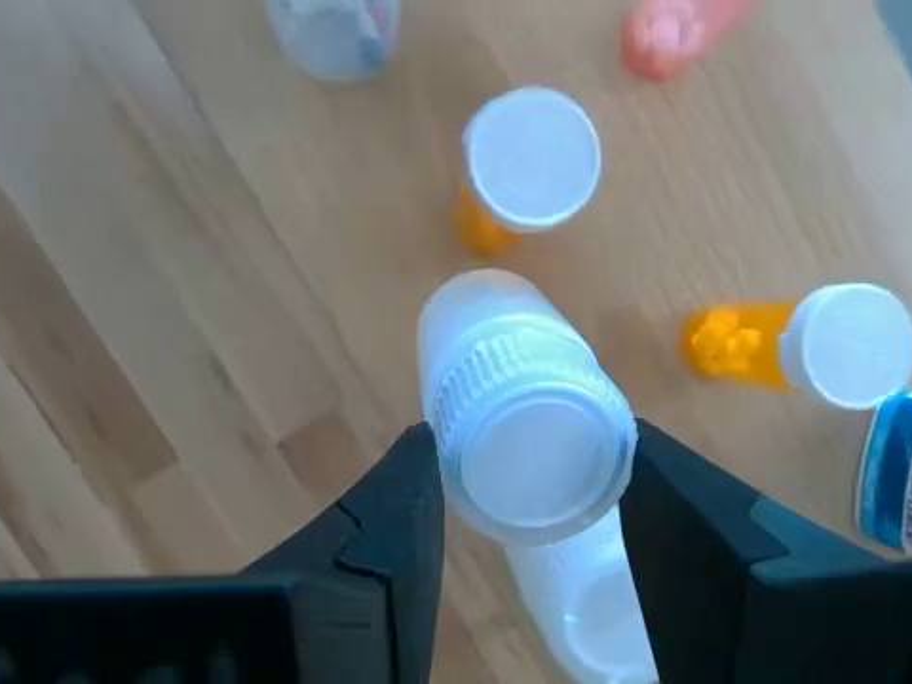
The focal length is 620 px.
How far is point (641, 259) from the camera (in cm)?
18.1
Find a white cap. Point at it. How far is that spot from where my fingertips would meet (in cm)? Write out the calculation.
Where the fingertips would meet: at (532, 447), depth ≈ 10.9 cm
White cap: at (531, 141), depth ≈ 11.6 cm
Forward = object depth − fingertip depth = 11.6 − 10.9 = 0.7 cm
Right of the fingertips ≈ 0.1 cm
Down from the fingertips ≈ -5.6 cm
Total distance = √(forward² + right² + down²) = √(0.7² + 0.1² + (-5.6)²) = 5.6 cm
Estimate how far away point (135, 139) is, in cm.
30.2
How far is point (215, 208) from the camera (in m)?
0.31
